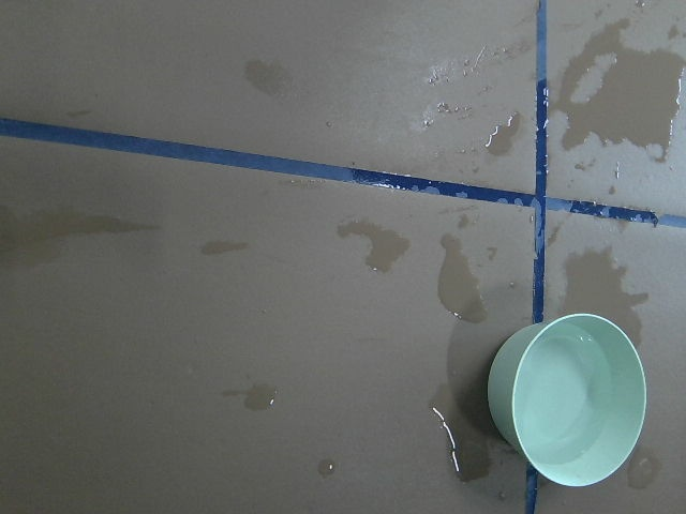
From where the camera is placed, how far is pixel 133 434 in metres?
0.291

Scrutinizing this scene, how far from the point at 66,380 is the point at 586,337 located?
13.99 inches

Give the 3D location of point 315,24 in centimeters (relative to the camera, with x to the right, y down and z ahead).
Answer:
(-1.9, -16.2, 34.3)

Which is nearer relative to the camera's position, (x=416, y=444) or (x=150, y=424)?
(x=150, y=424)

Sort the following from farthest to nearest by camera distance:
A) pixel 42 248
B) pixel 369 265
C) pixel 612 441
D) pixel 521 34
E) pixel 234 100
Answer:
pixel 521 34 → pixel 612 441 → pixel 369 265 → pixel 234 100 → pixel 42 248

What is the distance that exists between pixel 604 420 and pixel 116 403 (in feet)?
1.132

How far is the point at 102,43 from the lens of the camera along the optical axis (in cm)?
29.6

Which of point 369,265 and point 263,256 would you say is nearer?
point 263,256

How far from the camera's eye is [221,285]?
1.025 feet

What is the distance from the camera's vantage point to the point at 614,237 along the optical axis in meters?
0.422

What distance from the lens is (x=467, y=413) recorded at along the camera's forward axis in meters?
0.367

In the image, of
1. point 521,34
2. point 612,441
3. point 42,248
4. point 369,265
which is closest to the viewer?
point 42,248

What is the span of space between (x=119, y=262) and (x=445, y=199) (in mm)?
226

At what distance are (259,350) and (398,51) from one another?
234 millimetres

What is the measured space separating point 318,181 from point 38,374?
0.202 metres

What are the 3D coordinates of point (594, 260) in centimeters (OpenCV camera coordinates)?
(20.8, 0.1, 41.4)

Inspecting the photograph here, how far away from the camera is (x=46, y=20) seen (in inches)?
11.30

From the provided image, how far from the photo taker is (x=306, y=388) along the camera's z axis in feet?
1.073

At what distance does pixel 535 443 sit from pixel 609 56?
332 mm

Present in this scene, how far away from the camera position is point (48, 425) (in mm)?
277

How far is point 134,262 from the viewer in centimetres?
29.6

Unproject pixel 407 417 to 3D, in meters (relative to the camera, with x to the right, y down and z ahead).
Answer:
(0.045, 0.111, 0.350)

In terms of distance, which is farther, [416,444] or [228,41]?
[416,444]
